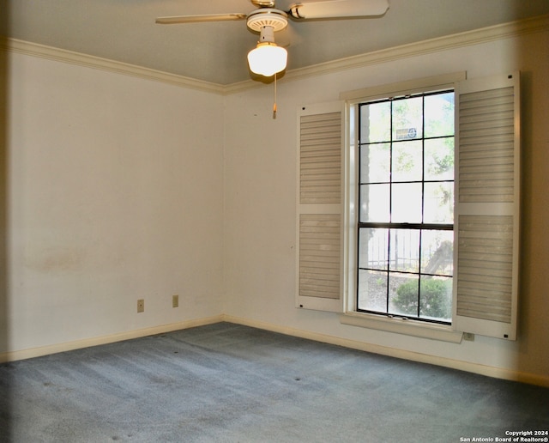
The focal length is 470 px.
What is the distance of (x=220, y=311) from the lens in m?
5.11

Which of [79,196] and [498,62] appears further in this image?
[79,196]

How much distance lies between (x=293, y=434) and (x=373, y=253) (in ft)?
6.30

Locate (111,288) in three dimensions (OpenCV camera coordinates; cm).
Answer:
(-146, 60, 419)

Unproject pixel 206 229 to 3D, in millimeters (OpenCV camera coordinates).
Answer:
(-721, 86, 4961)

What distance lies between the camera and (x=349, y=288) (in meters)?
4.05

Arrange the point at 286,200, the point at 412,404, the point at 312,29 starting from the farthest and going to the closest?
the point at 286,200 → the point at 312,29 → the point at 412,404

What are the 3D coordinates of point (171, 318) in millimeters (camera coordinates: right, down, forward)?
(-1017, 958, 4656)

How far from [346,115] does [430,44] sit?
0.84 meters

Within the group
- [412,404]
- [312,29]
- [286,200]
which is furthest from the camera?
[286,200]

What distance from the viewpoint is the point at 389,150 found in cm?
393

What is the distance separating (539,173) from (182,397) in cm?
277

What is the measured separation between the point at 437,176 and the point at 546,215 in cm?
83

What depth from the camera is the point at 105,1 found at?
2961 millimetres

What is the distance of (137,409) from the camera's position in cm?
277

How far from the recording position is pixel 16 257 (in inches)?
144

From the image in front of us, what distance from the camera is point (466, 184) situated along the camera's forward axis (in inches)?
132

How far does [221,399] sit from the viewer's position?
9.66 ft

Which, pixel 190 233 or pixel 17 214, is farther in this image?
pixel 190 233

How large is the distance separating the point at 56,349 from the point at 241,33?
115 inches

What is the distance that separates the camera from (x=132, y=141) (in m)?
4.32

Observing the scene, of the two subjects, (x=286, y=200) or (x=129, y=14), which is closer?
(x=129, y=14)

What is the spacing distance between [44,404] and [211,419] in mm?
1044
